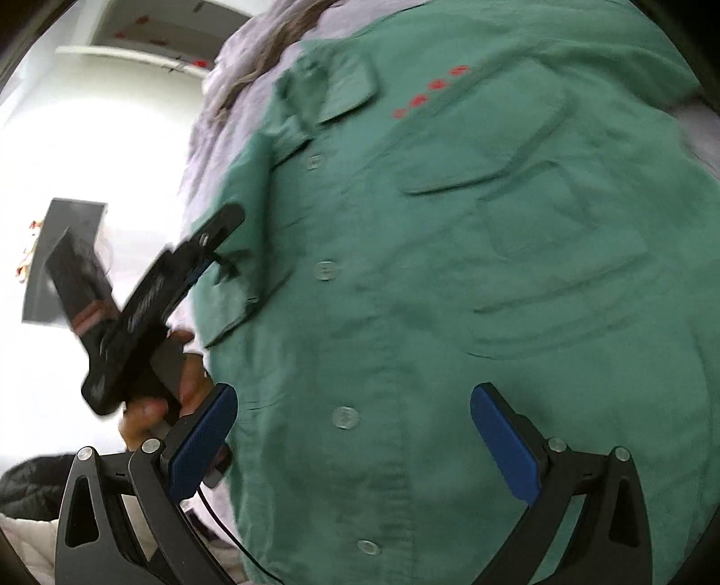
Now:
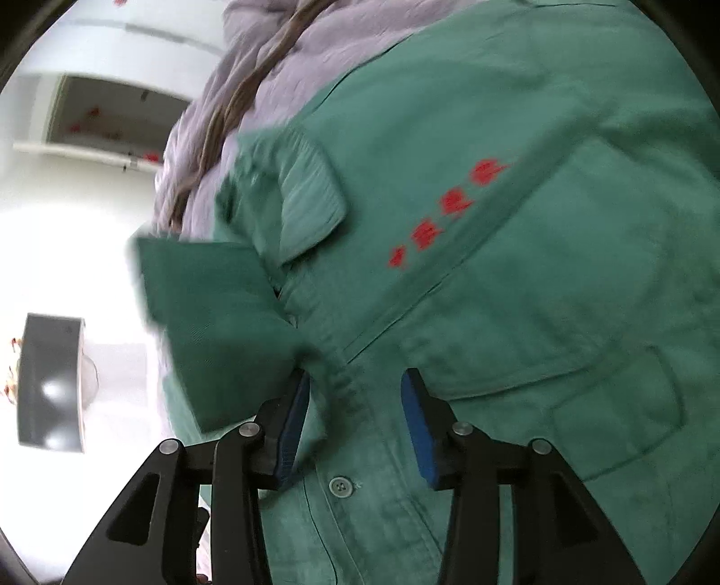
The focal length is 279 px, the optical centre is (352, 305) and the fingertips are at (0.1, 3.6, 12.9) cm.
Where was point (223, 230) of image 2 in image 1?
[279, 104]
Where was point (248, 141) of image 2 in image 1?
[310, 47]
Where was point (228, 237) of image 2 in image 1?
[282, 107]
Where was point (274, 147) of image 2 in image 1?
[332, 52]
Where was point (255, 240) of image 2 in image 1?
[302, 111]
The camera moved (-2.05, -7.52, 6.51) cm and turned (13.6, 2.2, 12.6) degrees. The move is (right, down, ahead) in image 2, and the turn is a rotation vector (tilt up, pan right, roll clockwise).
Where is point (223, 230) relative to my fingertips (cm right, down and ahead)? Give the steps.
Match in image 1: (279, 104)
Lens distortion: too large to triangulate
Depth ≈ 24.3 cm
Right of the camera ≈ -12.4 cm
Down from the camera ≈ -7.3 cm
From the fingertips = (right, down, depth) − fingertips = (-12.4, -7.3, 24.3) − (0.1, 3.6, 12.9) = (-12.5, -10.9, 11.4) cm
Would the fingertips close on that exact spot? no
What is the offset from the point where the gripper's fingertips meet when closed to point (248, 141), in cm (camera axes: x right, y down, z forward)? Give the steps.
Match in image 1: (310, 47)
Lens distortion: too large to triangulate
Depth ≈ 20.8 cm
Right of the camera ≈ -9.4 cm
Down from the camera ≈ -14.8 cm
From the fingertips = (right, down, depth) − fingertips = (-9.4, -14.8, 20.8) − (0.1, 3.6, 12.9) = (-9.5, -18.4, 7.9) cm
Would the fingertips close on that exact spot? no
